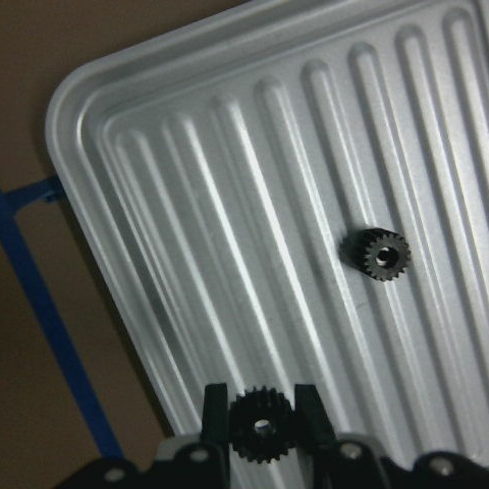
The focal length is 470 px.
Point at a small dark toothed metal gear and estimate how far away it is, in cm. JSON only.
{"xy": [261, 413], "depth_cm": 14.1}
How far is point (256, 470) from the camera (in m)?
0.229
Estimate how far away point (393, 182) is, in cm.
20.4
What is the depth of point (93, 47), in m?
0.188
